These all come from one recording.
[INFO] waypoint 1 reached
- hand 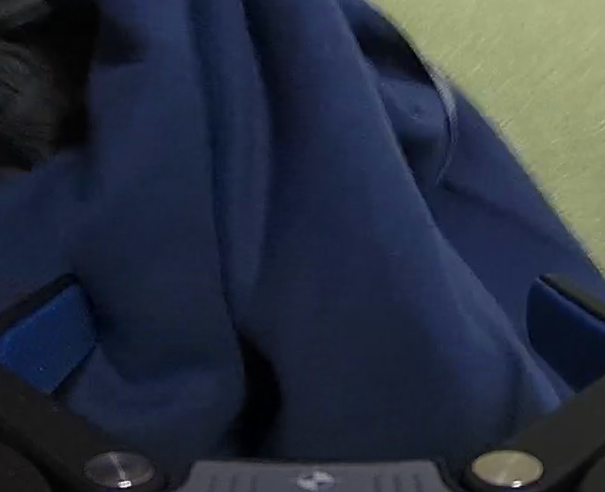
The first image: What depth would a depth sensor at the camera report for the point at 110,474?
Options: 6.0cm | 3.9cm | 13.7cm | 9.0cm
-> 6.0cm
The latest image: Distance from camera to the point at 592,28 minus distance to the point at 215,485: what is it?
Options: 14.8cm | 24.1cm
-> 14.8cm
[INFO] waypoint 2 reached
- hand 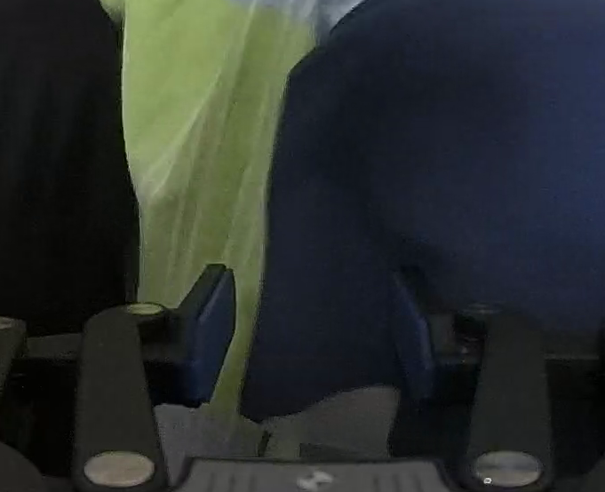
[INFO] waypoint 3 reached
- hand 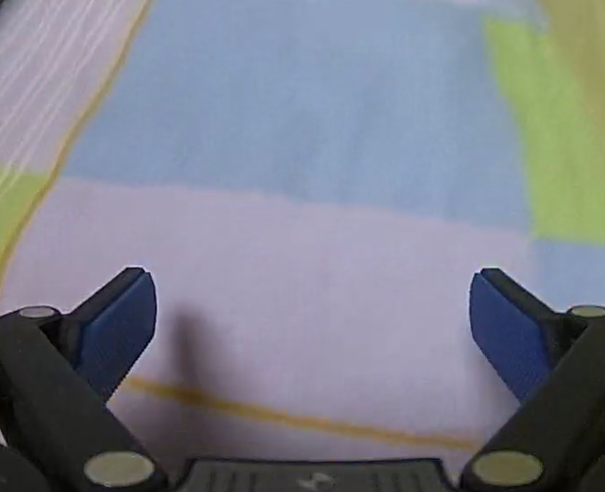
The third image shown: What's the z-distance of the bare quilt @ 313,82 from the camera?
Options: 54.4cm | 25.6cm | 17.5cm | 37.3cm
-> 25.6cm
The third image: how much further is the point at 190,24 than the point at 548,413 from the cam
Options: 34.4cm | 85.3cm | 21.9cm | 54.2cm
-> 21.9cm
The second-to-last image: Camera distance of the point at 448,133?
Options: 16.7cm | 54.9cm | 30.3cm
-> 16.7cm
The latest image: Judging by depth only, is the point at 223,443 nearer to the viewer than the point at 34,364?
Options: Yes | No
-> No
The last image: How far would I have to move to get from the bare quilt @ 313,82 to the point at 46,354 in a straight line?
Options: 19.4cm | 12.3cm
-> 19.4cm
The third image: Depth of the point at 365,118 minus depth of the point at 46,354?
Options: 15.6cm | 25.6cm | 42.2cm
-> 15.6cm
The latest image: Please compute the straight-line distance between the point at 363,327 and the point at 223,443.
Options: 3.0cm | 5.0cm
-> 5.0cm
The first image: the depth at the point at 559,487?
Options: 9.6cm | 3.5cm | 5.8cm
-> 5.8cm
